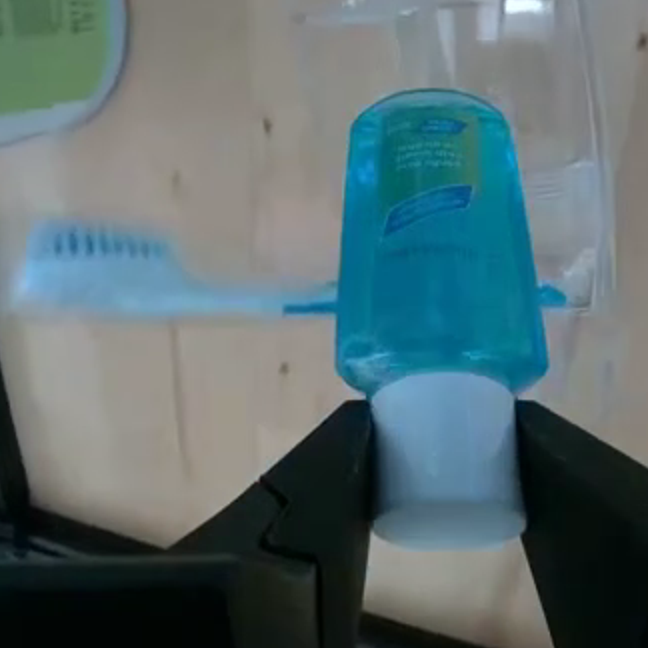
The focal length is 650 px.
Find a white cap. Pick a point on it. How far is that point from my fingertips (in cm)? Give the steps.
Where the fingertips would meet: pixel (439, 424), depth ≈ 11.0 cm
White cap: pixel (447, 495), depth ≈ 8.7 cm
Ahead = object depth - fingertip depth = 8.7 - 11.0 = -2.3 cm
Right of the fingertips ≈ -0.1 cm
Down from the fingertips ≈ 0.6 cm
Total distance = √(ahead² + right² + down²) = √((-2.3)² + (-0.1)² + 0.6²) = 2.4 cm
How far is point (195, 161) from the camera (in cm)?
26.9
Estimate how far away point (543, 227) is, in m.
0.242
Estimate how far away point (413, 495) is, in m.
0.088
